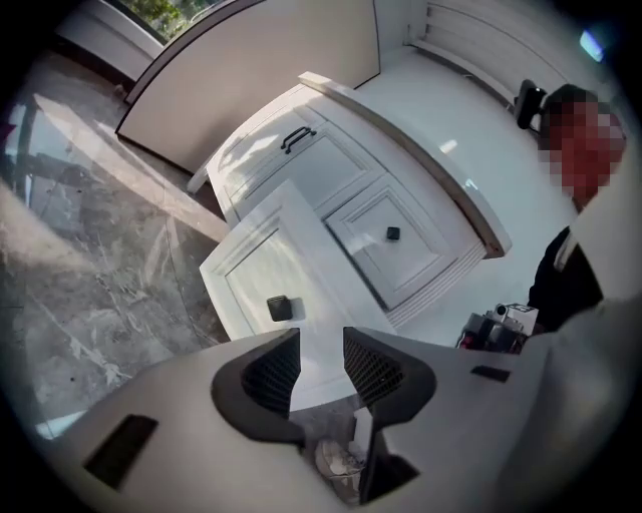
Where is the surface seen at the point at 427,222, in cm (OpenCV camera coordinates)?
(27.7, -8.5, 34.2)

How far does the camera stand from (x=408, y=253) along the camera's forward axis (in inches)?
13.84

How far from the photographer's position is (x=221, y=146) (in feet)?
1.83

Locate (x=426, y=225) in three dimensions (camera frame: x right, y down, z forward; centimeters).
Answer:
(27.3, -7.7, 34.3)

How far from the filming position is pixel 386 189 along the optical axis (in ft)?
1.23

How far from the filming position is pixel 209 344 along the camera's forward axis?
341mm

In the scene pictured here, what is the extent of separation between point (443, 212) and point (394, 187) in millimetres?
150

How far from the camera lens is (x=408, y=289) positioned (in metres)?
0.34

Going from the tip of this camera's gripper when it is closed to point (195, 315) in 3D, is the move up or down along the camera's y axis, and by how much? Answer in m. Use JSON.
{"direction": "down", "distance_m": 0.126}

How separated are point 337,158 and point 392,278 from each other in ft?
1.25

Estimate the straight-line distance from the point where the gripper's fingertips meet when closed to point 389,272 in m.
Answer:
0.30

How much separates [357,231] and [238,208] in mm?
420

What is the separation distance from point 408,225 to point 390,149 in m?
0.24

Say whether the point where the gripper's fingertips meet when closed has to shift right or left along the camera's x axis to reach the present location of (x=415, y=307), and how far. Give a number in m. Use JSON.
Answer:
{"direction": "right", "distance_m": 0.231}

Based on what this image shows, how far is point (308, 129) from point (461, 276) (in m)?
0.66

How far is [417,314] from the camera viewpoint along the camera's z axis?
334 millimetres

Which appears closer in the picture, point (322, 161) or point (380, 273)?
point (380, 273)

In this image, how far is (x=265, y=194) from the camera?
46.7 cm

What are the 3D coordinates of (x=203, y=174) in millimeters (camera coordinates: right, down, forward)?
(-596, -408, 592)

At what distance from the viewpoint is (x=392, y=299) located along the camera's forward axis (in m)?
0.35

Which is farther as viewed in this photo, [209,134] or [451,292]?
[209,134]

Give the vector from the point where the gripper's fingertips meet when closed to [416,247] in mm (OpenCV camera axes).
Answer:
(234, -73, 237)

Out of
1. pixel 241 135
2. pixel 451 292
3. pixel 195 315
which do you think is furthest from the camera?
pixel 241 135

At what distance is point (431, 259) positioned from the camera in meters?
0.34

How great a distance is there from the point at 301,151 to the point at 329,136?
10.7 centimetres

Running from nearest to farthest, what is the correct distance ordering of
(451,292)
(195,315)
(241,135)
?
1. (451,292)
2. (195,315)
3. (241,135)

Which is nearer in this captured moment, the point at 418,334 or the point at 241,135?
the point at 418,334
